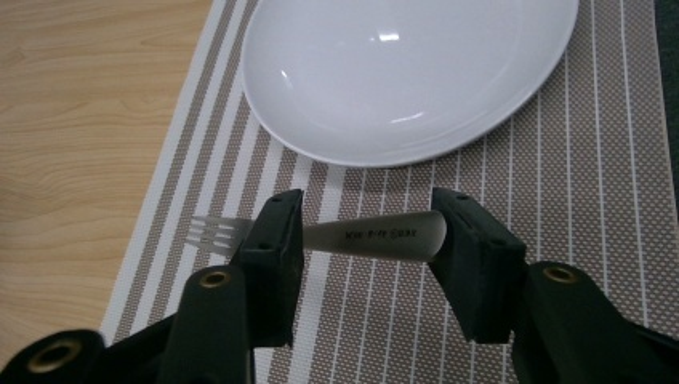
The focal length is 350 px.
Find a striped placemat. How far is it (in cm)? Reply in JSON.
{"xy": [564, 172], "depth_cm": 16.9}
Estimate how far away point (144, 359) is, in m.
0.062
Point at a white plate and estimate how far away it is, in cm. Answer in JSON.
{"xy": [385, 79], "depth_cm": 21.6}
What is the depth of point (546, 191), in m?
0.169
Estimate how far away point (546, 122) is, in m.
0.179
